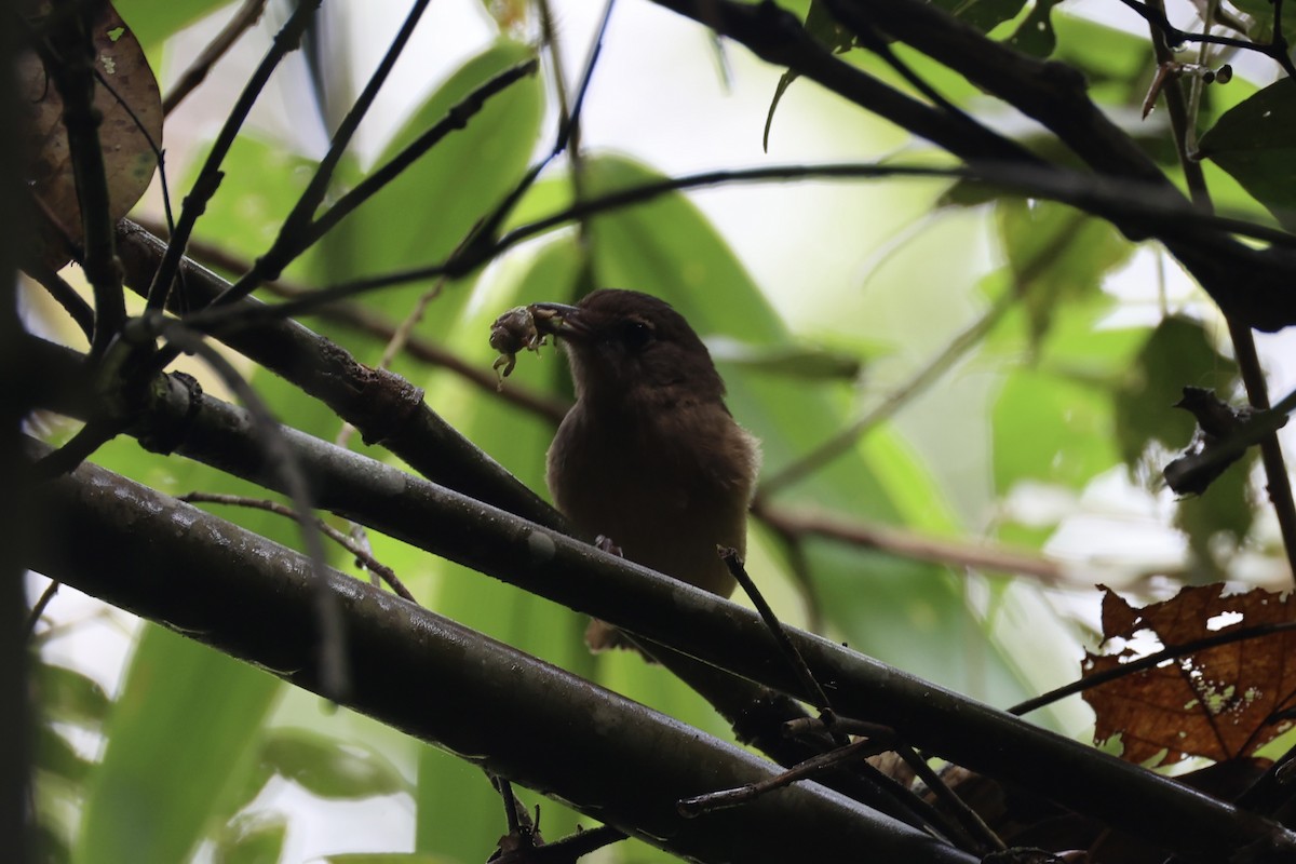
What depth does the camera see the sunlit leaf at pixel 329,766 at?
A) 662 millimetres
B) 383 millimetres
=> A
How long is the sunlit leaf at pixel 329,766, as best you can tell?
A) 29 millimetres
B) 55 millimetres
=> B
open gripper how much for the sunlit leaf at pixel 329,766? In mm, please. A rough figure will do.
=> 21 millimetres
